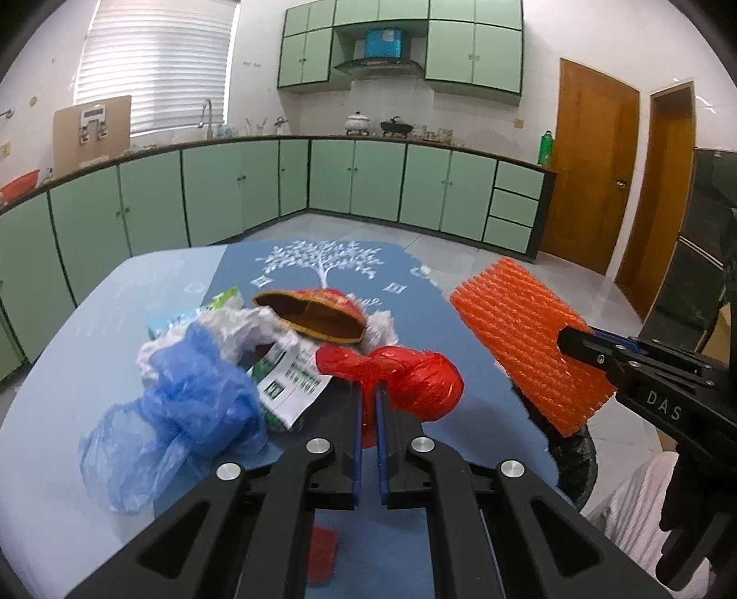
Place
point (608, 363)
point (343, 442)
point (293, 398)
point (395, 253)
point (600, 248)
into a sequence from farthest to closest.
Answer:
point (600, 248) → point (395, 253) → point (293, 398) → point (608, 363) → point (343, 442)

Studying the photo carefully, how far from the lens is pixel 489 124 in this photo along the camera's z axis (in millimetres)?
2097

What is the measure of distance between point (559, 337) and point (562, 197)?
2.72 m

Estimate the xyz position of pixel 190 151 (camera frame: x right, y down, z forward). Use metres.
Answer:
(-1.068, -0.914, 1.338)

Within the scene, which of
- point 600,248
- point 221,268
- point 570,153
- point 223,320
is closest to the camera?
point 223,320

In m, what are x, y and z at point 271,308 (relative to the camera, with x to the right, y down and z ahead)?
(-0.079, 0.007, 0.226)

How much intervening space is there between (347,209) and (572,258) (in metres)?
2.19

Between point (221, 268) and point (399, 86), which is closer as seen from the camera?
point (221, 268)

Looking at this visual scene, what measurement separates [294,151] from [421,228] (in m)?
1.29

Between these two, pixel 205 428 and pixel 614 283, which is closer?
pixel 205 428

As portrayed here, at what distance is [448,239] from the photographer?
2268 mm

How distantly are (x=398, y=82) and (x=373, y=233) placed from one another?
5.316ft

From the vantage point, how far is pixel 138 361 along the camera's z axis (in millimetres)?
179

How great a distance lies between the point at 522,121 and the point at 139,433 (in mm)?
2922

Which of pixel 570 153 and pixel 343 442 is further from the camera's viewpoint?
pixel 570 153

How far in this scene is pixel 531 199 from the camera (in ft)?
5.99

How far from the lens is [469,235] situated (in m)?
2.17

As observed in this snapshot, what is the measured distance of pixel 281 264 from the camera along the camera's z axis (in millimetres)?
445

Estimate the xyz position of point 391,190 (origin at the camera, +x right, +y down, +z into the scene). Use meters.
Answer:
(0.192, -0.902, 2.273)

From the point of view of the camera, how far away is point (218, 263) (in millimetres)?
432

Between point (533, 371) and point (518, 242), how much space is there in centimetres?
219.7

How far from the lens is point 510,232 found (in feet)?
6.59

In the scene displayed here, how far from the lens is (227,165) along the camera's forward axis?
1.64 m
